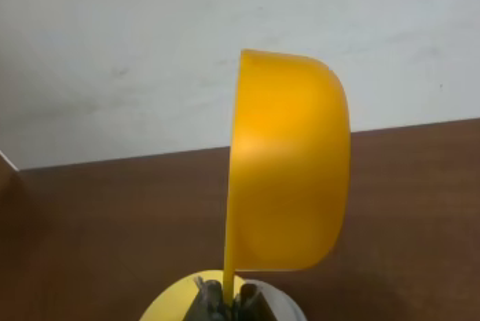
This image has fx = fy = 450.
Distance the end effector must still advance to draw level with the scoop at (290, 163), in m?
0.011
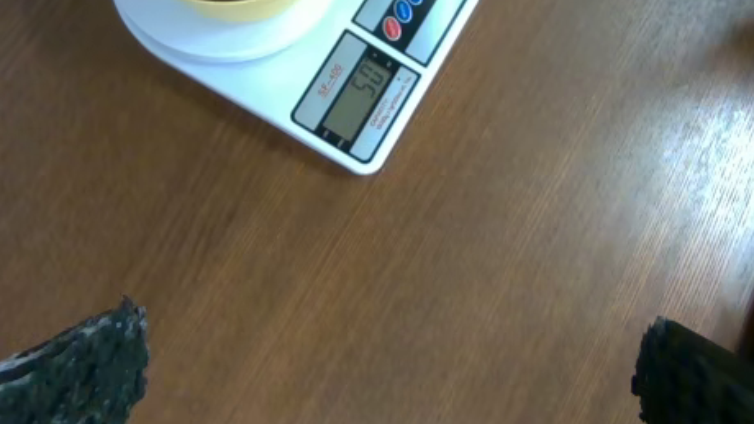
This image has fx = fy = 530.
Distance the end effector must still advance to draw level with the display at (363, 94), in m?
0.241
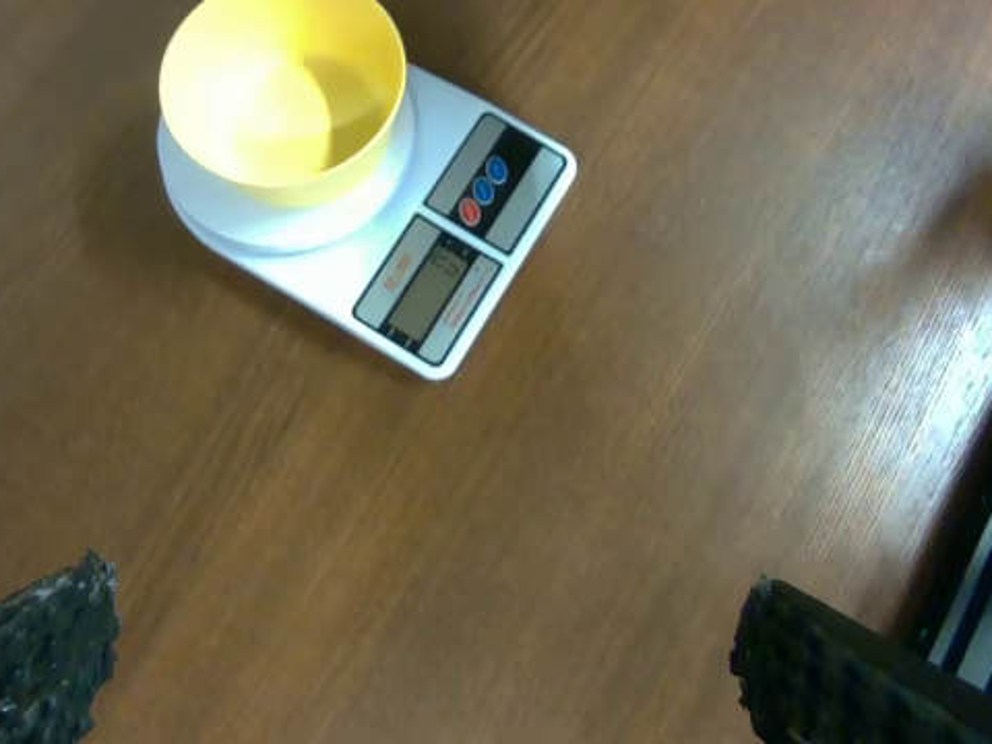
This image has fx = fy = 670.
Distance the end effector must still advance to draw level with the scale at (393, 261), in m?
0.279
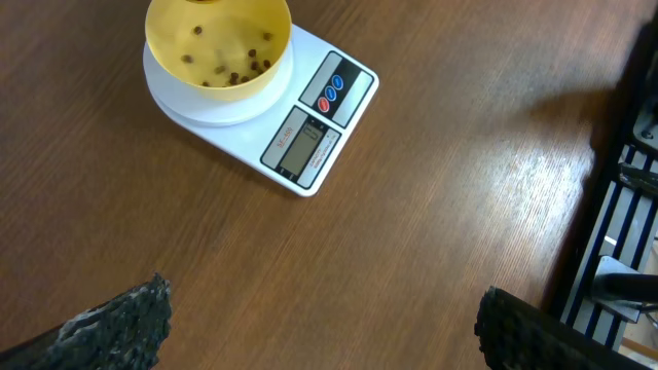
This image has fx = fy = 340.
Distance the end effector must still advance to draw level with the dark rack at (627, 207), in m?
0.227
